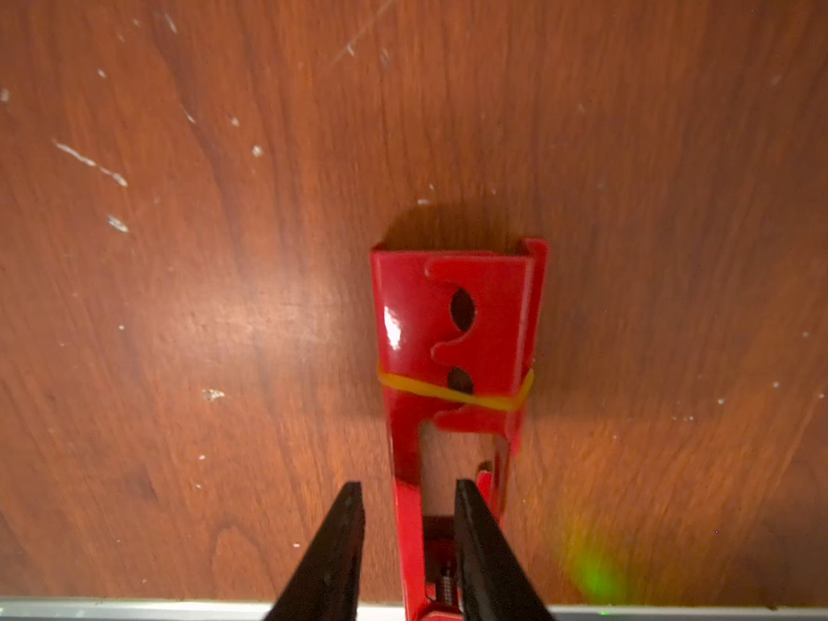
(1) For the red pruning pliers near (456, 322), give the up-or-down offset from the gripper's boresight in the wrist image. In centimeters, please. Use a full sentence.
Solution: The vertical component of the red pruning pliers near (456, 322)'s offset from the gripper axis, in the wrist image, is 5 cm up.
(2) I need to line up with the red pruning pliers near (456, 322). How far sideways in centimeters? Use a full sentence.
Solution: The left/right displacement of the red pruning pliers near (456, 322) relative to the tool tip is 1 cm to the right.
(3) What's the depth of the red pruning pliers near (456, 322) in this frame in centimeters? Use a full sentence.
Solution: The photo places the red pruning pliers near (456, 322) at a depth of 9 cm.
